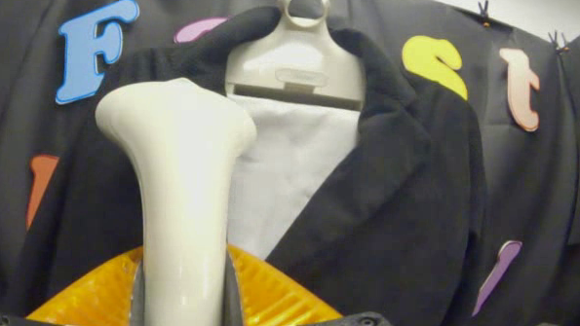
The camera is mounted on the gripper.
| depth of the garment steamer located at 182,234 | 11.5 centimeters |
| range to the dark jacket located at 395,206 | 23.7 centimeters |
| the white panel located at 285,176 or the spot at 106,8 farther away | the spot at 106,8 |
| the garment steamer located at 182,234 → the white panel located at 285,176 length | 13.2 centimeters |
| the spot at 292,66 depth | 28.1 centimeters |
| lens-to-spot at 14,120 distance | 59.1 centimeters |
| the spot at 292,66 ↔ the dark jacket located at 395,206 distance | 16.8 centimeters |
